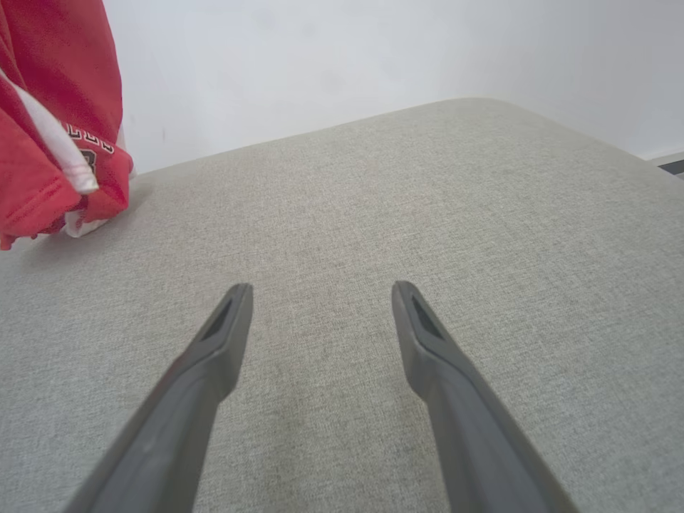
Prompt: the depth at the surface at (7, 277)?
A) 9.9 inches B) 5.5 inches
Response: A)

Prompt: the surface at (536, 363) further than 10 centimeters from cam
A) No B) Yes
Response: B)

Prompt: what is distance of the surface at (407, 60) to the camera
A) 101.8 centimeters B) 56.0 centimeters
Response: B)

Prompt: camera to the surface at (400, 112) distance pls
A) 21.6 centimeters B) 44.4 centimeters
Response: B)

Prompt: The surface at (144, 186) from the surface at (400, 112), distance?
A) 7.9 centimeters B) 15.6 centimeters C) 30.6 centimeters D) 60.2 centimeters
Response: C)

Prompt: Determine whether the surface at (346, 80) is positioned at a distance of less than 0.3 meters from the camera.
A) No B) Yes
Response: A)

